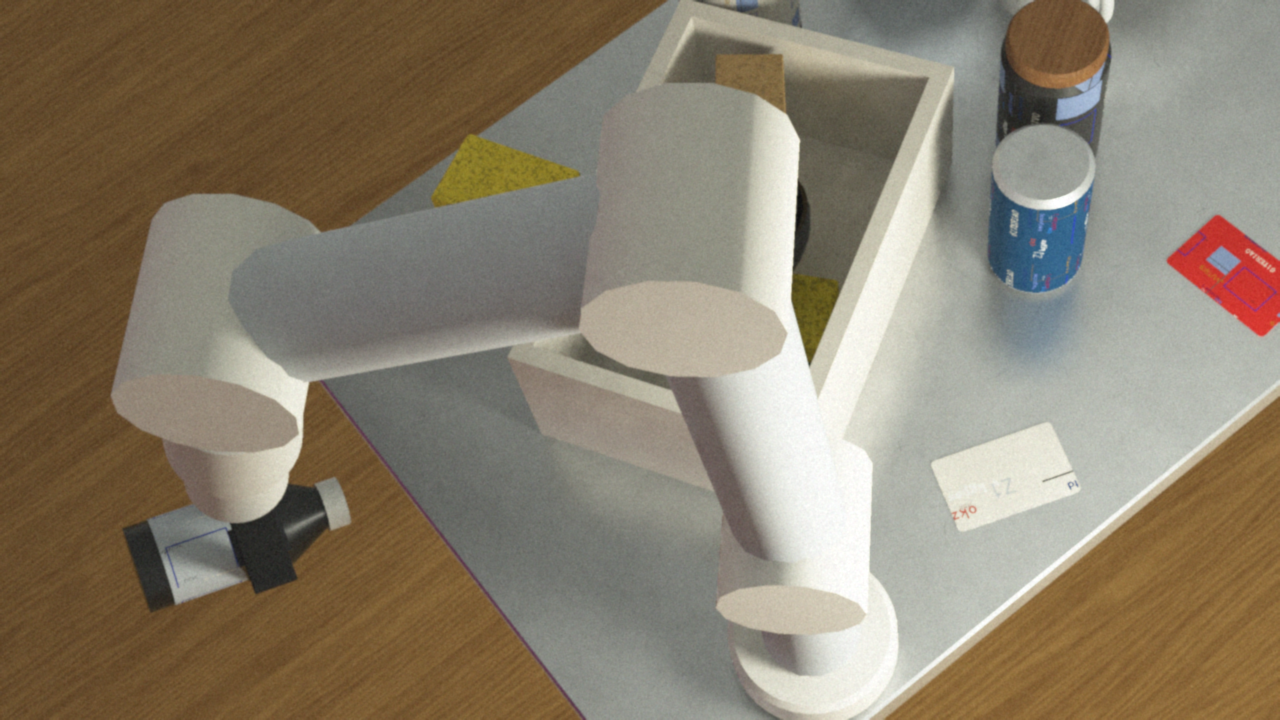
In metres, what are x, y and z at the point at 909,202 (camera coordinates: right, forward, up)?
(0.181, 1.248, 0.106)

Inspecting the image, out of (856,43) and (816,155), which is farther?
(816,155)

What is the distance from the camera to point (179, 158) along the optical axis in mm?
2403

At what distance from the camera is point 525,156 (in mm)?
1373

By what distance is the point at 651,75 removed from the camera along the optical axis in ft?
4.217

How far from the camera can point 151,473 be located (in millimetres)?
2200

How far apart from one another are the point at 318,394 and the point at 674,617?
1073 millimetres

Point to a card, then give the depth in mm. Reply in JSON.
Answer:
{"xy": [1232, 273], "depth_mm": 1288}

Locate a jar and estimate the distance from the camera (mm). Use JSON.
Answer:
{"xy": [1054, 69], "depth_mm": 1224}

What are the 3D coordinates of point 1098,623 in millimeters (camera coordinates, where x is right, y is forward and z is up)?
(484, 1962, -278)

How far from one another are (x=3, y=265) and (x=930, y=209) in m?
1.451

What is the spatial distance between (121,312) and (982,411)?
4.477 feet

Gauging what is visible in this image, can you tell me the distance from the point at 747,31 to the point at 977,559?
395 millimetres

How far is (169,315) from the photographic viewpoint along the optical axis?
795 millimetres

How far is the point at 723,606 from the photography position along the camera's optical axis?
101.8 cm

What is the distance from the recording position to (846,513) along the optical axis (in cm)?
100.6

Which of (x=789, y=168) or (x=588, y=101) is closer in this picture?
(x=789, y=168)

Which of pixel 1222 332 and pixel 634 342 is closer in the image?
pixel 634 342

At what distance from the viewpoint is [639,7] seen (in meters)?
2.409
